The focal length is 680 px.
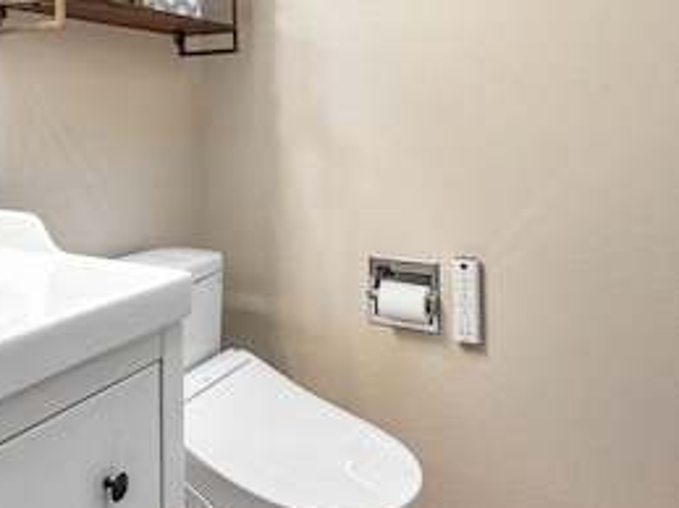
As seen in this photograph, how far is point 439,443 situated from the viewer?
170cm

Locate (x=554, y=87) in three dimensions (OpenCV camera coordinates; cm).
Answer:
(42, -35, 148)

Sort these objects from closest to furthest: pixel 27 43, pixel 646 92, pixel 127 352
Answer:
pixel 127 352
pixel 27 43
pixel 646 92

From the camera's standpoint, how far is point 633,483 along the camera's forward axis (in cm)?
157

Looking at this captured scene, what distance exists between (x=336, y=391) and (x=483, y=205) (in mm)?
579

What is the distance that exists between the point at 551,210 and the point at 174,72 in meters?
0.94

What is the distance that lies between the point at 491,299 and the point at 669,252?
0.34 metres

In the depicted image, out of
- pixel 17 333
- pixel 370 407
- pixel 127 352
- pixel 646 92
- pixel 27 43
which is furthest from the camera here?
pixel 370 407

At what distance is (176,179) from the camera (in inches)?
67.9

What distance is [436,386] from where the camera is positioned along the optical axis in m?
1.68

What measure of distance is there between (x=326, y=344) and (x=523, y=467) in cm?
48

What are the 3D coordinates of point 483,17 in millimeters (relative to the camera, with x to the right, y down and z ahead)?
(298, -519, 1493)

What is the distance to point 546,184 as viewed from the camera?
152cm

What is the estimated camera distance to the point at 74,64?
1332 mm

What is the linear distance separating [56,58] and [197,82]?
1.73 ft

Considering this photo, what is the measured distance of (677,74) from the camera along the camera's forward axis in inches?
55.6

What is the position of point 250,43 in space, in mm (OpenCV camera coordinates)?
(-236, -554, 1697)

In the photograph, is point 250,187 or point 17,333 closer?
point 17,333

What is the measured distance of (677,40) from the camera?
1.40 m

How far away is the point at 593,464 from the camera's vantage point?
160 centimetres

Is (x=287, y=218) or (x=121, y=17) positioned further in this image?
(x=287, y=218)

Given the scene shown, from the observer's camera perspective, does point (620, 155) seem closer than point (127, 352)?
No

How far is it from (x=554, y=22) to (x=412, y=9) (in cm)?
29
